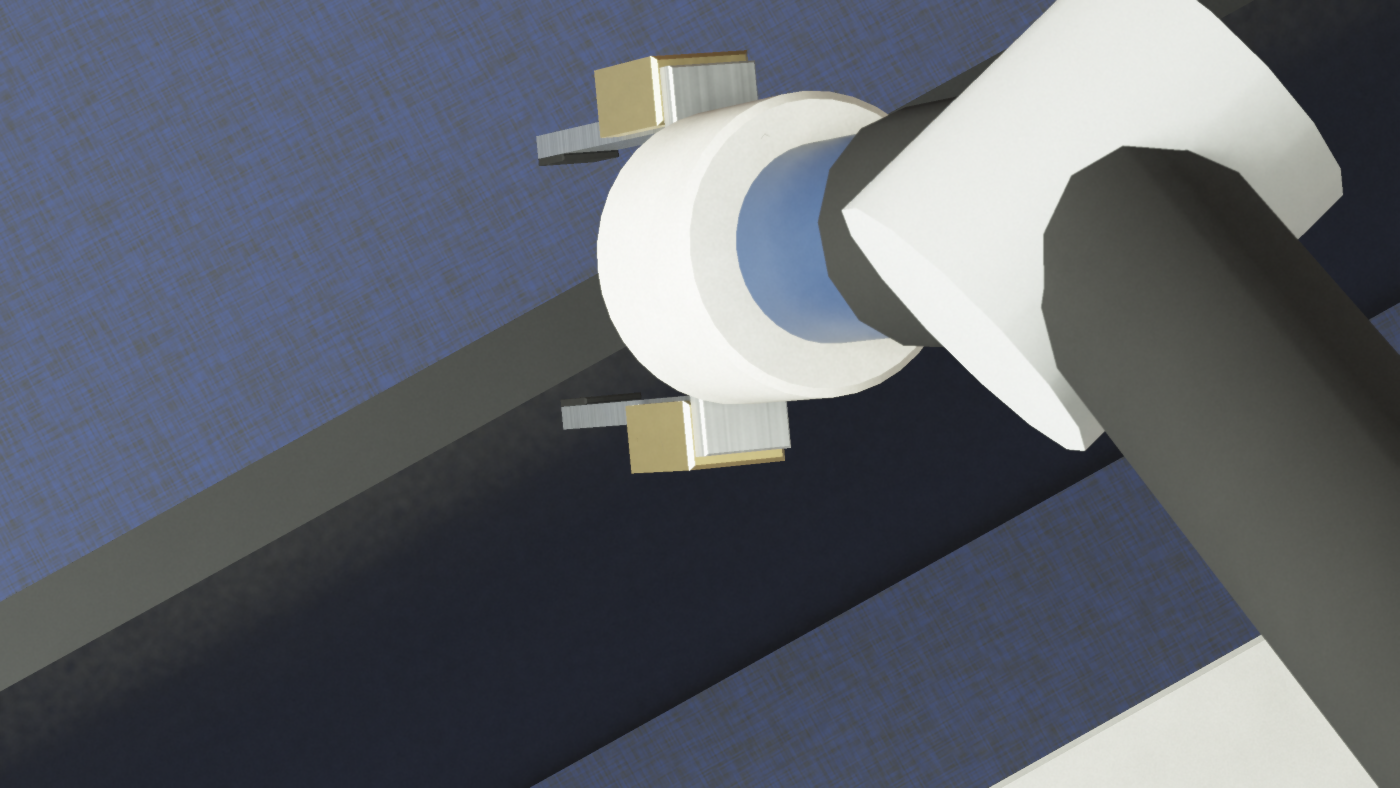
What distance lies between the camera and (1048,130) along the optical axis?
880 mm

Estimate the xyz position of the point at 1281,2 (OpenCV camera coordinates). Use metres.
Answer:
(0.152, -0.102, 1.266)

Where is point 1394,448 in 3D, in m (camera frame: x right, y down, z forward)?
(0.114, 0.009, 0.795)

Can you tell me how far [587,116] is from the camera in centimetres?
225.2

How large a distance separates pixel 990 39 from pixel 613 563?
698 mm

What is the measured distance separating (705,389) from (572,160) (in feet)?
0.353

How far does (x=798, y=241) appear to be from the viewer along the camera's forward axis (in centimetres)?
97.8

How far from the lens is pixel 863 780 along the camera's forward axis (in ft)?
7.227

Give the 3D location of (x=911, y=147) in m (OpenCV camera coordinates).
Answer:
(0.039, -0.046, 0.902)

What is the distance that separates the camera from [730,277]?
1009mm

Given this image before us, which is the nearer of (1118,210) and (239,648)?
(1118,210)

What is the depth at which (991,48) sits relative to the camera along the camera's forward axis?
2.256 metres

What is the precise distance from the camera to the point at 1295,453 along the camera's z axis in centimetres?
80.2

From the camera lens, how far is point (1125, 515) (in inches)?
87.44

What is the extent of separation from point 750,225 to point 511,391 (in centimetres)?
23.4

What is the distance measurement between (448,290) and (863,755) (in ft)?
0.945

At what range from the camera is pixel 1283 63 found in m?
1.366

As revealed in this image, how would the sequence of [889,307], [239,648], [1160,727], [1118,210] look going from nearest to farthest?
[1118,210], [889,307], [239,648], [1160,727]

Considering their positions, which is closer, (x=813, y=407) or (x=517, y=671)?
(x=813, y=407)

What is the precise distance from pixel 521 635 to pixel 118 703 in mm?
346

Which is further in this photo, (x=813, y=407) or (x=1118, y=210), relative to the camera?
(x=813, y=407)

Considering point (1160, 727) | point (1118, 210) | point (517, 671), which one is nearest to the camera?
point (1118, 210)

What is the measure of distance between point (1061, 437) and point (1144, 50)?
7.7cm
